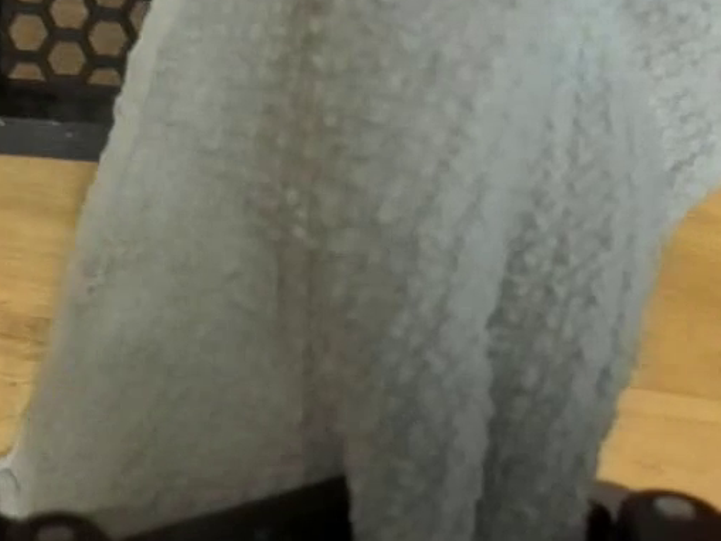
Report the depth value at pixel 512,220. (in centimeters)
13.5 centimeters.
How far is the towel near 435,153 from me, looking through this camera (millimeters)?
132 millimeters.
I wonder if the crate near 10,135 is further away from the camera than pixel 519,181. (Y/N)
Y.
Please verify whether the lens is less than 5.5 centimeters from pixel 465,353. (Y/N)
N.
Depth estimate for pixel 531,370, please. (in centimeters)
13.3 centimeters.
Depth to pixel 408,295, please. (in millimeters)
131 millimeters.
